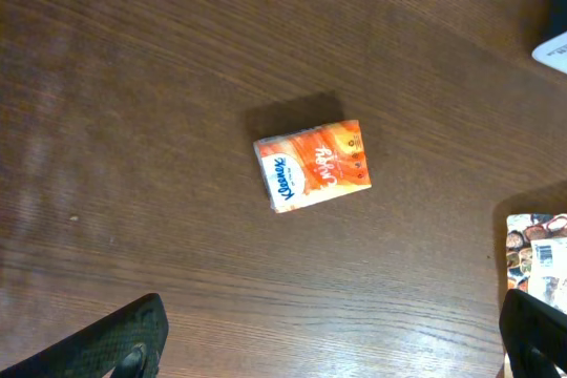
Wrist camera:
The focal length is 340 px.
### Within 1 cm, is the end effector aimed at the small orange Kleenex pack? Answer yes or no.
No.

